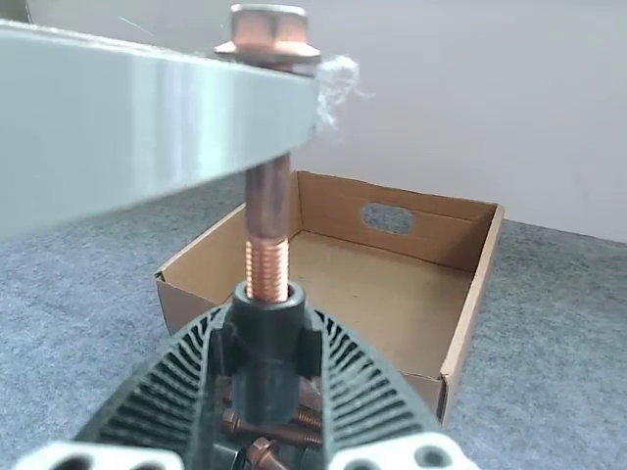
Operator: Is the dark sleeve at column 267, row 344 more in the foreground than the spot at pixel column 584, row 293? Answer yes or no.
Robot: Yes
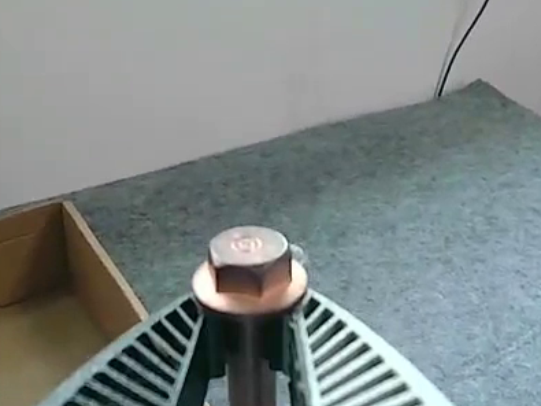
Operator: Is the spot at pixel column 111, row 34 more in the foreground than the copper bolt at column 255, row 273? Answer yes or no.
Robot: No
